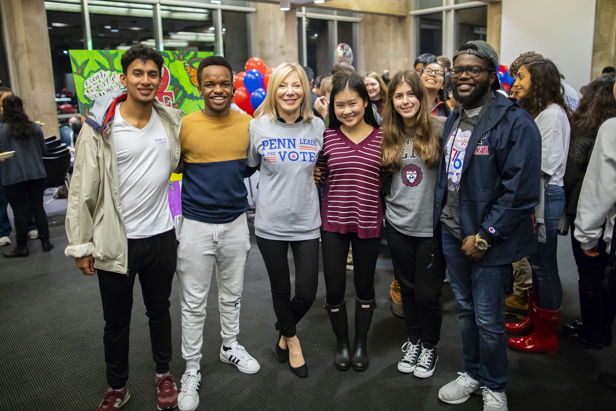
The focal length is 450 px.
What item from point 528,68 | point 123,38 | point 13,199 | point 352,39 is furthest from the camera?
point 352,39

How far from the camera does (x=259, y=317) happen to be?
3.13 meters

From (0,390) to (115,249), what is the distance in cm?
121

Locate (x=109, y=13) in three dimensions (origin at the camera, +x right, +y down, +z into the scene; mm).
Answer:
(-4189, -4043, 9453)

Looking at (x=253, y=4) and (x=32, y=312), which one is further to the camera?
(x=253, y=4)

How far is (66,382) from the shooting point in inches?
94.9

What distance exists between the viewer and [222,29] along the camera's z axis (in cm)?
1089

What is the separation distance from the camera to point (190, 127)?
7.00 ft

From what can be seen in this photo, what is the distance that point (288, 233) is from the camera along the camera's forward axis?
2.20 meters

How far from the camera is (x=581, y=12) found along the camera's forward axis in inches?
367

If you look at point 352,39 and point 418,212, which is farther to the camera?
point 352,39

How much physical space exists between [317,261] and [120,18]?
9.45m

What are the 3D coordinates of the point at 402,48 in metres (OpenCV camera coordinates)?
(2.78, -4.62, 13.23)

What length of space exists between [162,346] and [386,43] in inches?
495

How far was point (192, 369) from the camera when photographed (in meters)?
2.28

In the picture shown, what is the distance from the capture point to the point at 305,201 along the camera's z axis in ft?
7.16

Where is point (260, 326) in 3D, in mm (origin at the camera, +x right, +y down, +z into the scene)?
(-316, 806, 2990)

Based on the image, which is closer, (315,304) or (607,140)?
(607,140)

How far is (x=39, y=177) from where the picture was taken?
15.3ft

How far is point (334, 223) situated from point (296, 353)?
0.76m

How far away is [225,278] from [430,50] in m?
12.7

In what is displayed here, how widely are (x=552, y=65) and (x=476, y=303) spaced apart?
1470mm

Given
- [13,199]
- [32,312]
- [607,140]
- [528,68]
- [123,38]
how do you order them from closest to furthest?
[607,140]
[528,68]
[32,312]
[13,199]
[123,38]
